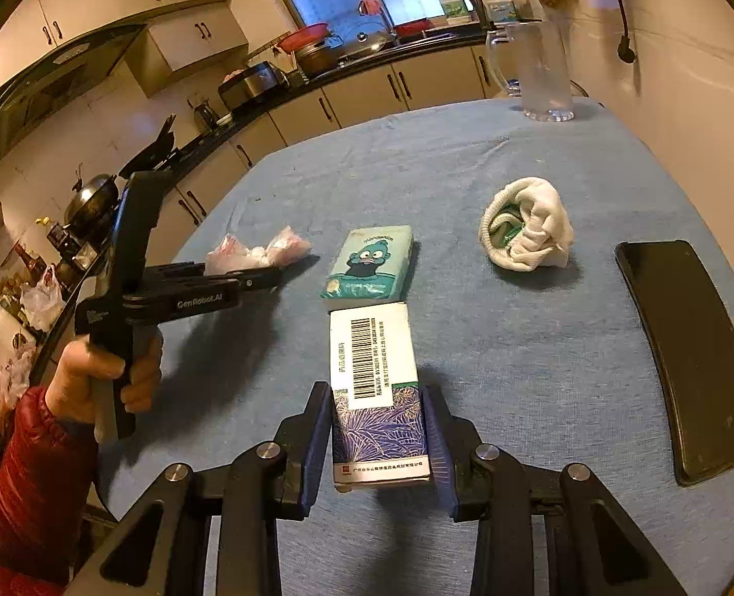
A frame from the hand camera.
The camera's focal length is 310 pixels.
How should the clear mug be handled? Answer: Gently, by its handle.
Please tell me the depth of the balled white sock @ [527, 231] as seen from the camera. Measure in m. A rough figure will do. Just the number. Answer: 0.17
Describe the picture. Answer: A kitchen table with a blue cloth holds several household items, with a gripper in front and a hand holding another gripper on the left.
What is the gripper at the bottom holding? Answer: It is holding a small box with a barcode and a blue patterned section.
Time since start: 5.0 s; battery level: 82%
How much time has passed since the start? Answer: 5.0 seconds have passed since the start.
